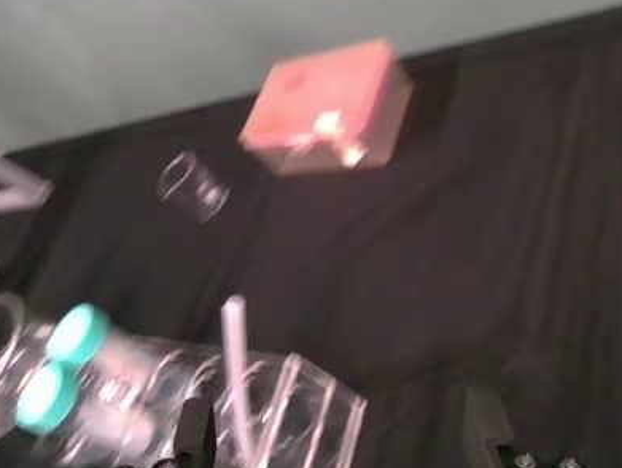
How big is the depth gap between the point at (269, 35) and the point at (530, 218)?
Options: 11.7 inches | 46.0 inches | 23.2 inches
23.2 inches

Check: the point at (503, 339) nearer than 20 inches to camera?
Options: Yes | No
Yes

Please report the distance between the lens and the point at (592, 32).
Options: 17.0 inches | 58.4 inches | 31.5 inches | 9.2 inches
17.0 inches

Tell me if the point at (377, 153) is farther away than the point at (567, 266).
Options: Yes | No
Yes

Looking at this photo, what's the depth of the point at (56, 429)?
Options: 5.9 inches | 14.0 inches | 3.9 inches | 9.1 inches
14.0 inches

